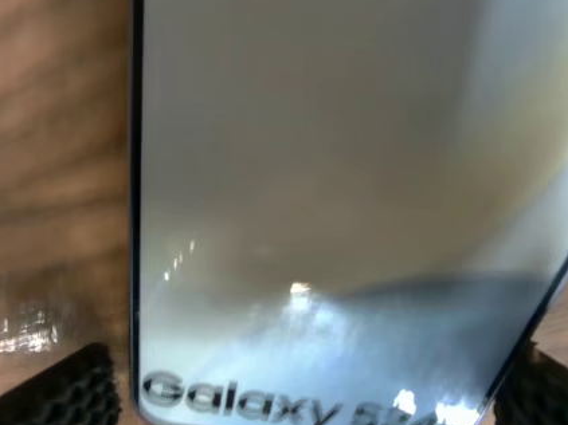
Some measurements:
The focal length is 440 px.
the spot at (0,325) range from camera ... 97 millimetres
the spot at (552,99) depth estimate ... 66 millimetres
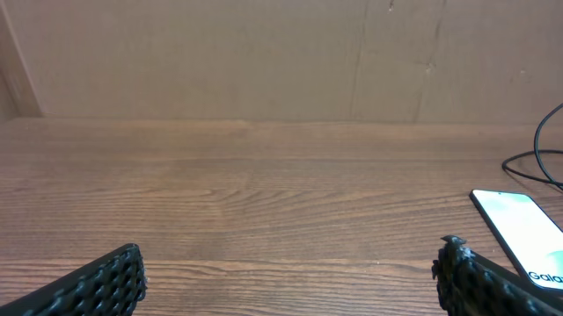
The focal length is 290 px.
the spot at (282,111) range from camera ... 611 millimetres
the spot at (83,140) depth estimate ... 525 millimetres
